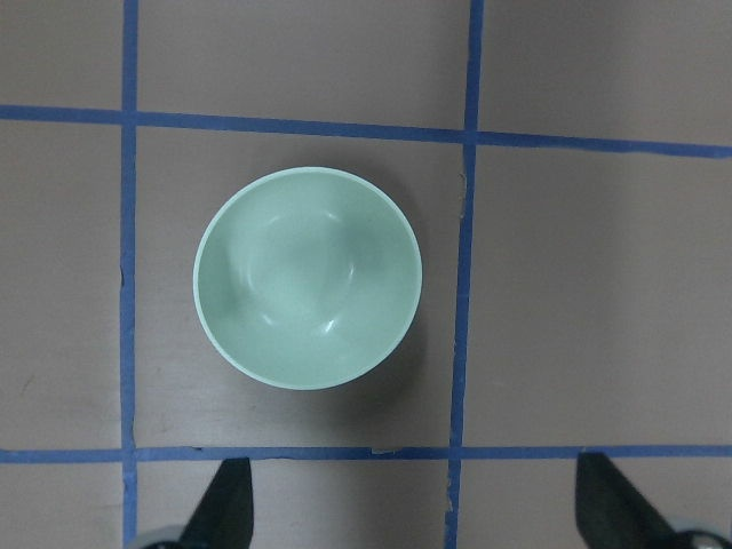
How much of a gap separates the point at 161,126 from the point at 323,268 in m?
0.156

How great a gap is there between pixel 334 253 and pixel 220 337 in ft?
0.341

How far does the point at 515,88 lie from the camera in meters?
0.401

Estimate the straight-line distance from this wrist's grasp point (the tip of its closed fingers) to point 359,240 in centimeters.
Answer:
24.1

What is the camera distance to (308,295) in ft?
1.302

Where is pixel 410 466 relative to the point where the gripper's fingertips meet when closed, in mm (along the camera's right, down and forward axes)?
(19, 93, 255)

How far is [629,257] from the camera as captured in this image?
1.369 ft

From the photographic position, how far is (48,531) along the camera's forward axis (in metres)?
0.401

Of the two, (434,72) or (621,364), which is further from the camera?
(621,364)

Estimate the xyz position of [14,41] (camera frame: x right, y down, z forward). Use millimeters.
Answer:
(-255, -166, 375)

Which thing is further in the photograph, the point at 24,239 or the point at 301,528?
the point at 301,528

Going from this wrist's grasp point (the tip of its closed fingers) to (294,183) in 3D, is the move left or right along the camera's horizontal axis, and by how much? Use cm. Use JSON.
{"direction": "left", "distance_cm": 6.4}

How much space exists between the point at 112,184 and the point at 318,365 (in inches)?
7.93

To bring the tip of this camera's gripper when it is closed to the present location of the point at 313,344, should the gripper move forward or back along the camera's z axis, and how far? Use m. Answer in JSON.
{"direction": "forward", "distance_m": 0.219}

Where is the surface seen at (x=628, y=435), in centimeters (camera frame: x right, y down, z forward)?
(20.8, 13.1, 42.7)

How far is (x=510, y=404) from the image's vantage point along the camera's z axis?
0.419 m

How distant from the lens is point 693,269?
0.421 meters

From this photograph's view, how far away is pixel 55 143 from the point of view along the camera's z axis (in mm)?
382

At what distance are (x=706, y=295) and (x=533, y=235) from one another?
0.151 metres

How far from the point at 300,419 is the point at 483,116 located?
0.889 ft

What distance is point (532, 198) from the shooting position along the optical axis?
0.409 metres

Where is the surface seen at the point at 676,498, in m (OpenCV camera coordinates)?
(0.251, 0.185, 0.433)

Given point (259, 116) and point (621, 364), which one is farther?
point (621, 364)

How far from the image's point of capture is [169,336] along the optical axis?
15.66 inches

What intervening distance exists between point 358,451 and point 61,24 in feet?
1.256
